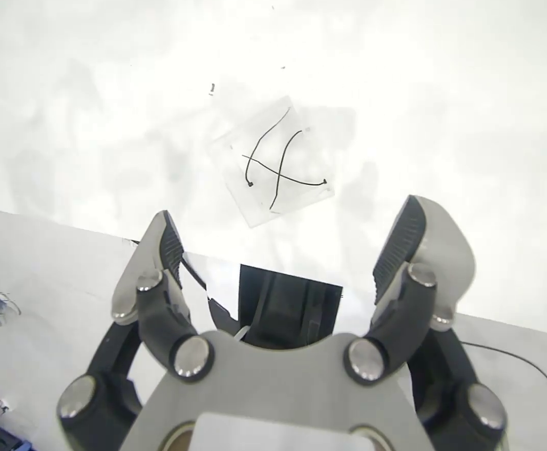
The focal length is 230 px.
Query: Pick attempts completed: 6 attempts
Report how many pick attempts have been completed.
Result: 6 attempts have been completed.
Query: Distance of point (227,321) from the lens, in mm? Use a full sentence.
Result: From the look of it, point (227,321) is 829mm from the camera.
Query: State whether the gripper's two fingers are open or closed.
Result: Open
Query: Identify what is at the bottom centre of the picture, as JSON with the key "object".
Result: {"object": "robot gripper"}
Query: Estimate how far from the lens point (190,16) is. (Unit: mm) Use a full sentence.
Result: From the lens, point (190,16) is about 198mm away.
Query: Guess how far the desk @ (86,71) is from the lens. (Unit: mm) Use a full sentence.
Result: Measured from the camera, the desk @ (86,71) is 254mm away.
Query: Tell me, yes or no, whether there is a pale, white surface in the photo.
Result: Yes, a white surface fills much of the photo.
